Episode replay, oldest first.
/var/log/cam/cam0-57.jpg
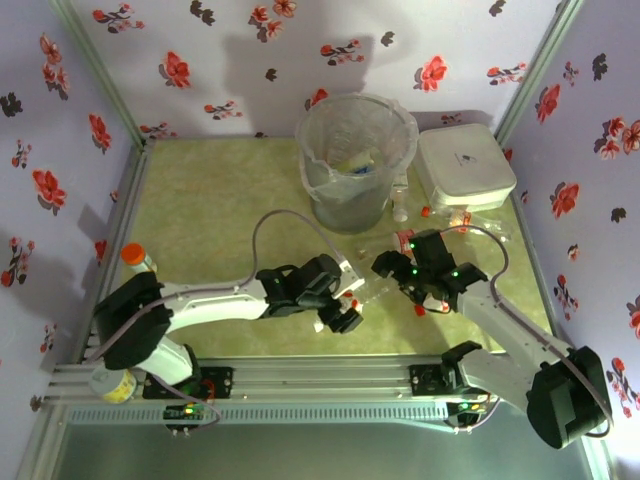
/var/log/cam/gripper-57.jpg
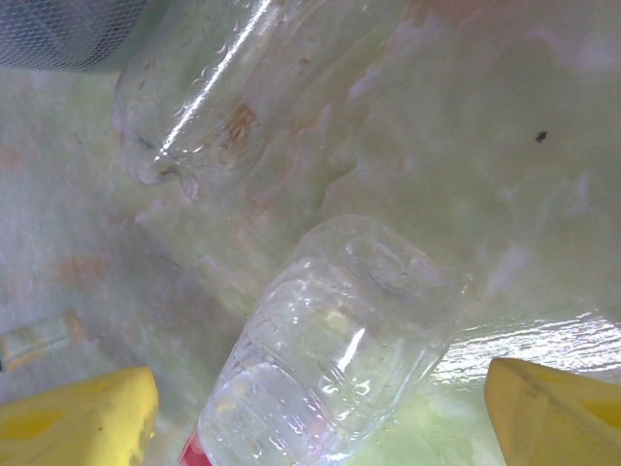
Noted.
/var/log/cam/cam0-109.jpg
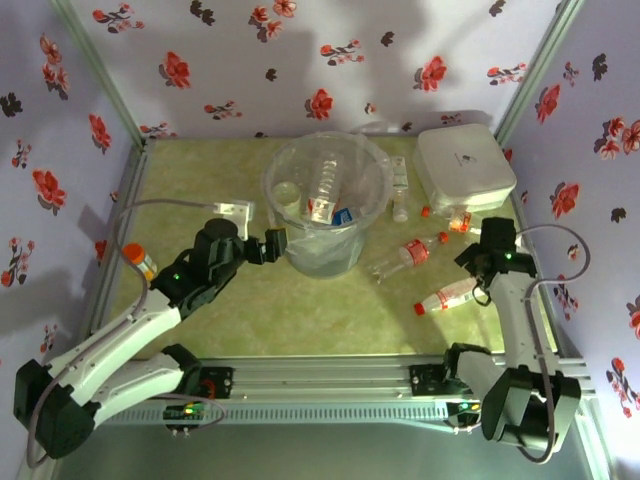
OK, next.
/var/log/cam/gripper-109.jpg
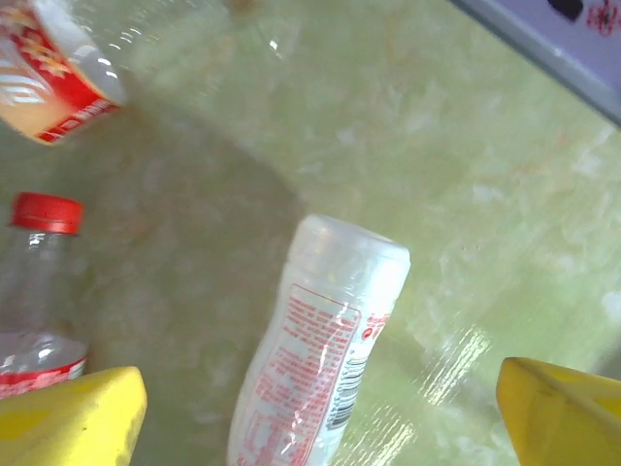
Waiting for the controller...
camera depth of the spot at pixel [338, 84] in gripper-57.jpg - 15.4 cm.
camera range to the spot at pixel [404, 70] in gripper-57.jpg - 13.9 cm.
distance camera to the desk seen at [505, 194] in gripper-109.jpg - 21.6 cm.
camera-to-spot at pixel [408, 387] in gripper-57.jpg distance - 15.6 cm.
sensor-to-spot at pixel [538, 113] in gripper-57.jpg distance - 11.9 cm.
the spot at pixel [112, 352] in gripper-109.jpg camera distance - 22.6 cm.
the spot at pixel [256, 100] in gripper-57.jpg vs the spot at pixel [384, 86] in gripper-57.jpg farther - The spot at pixel [256, 100] in gripper-57.jpg.
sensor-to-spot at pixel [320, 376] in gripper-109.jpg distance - 16.2 cm.
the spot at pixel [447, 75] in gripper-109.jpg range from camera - 22.1 cm.
